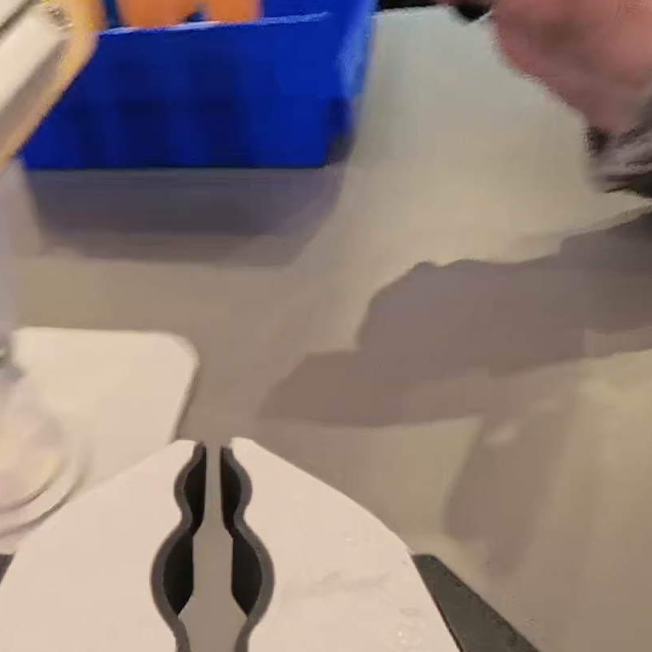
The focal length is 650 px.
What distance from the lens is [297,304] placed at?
42.7cm

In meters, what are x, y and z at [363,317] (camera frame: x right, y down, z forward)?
(0.017, 0.000, 0.415)

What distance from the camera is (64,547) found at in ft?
0.278

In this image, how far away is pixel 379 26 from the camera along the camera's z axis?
0.741m

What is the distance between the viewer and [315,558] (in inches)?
3.50

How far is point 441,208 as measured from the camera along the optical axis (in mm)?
500

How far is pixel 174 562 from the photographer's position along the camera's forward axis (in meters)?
0.087

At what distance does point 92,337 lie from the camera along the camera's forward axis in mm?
403

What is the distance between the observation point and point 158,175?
1.822 feet

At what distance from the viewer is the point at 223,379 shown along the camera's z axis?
37.7cm
